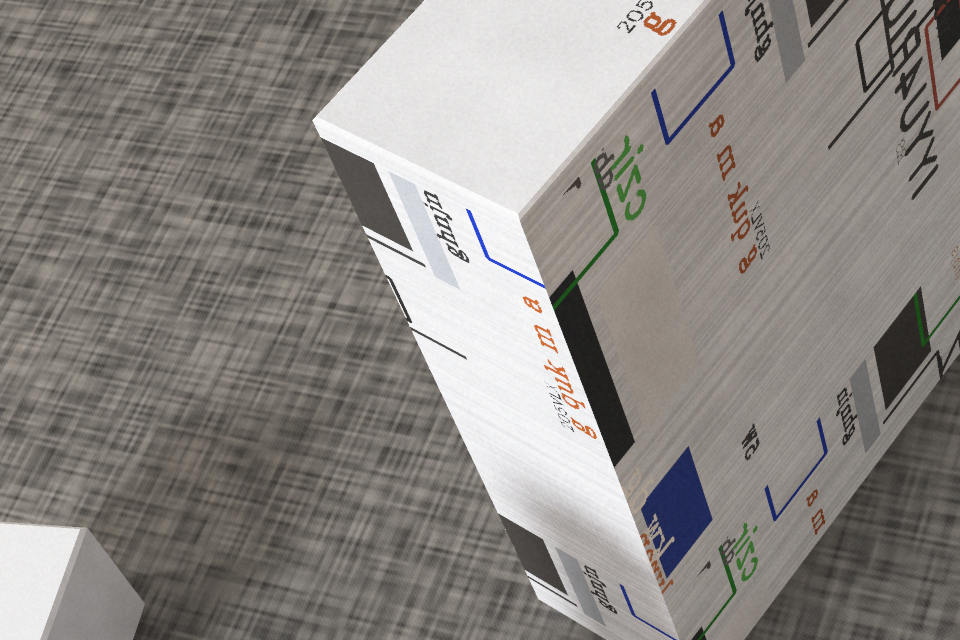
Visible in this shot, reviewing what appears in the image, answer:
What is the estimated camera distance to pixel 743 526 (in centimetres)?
58.7

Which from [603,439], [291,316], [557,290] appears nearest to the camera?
[557,290]

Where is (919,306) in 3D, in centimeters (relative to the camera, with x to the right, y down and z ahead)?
(12.2, -0.4, 61.8)

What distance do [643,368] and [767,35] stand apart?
8.0cm

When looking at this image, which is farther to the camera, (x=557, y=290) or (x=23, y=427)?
(x=23, y=427)

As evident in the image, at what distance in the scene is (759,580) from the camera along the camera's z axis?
610 millimetres

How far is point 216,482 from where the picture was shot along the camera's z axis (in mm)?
697

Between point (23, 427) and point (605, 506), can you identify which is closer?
point (605, 506)

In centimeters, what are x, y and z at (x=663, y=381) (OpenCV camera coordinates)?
(4.3, 1.4, 52.1)

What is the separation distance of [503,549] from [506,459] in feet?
0.315

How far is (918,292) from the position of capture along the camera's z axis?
0.614 meters

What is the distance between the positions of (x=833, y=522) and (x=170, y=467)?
0.211m

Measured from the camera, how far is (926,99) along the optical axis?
56.9 cm

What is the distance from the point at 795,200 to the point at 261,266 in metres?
0.258

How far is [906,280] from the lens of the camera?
60.4cm

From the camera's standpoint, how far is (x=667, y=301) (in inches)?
19.95

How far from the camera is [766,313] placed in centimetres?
54.8

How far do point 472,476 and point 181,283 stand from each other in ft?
0.451

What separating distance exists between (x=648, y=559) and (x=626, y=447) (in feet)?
0.147

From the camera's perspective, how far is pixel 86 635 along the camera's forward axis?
0.642 meters

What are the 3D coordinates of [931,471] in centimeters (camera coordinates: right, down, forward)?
(12.9, 4.3, 63.5)

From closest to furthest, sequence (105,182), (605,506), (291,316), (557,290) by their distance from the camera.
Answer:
(557,290)
(605,506)
(291,316)
(105,182)
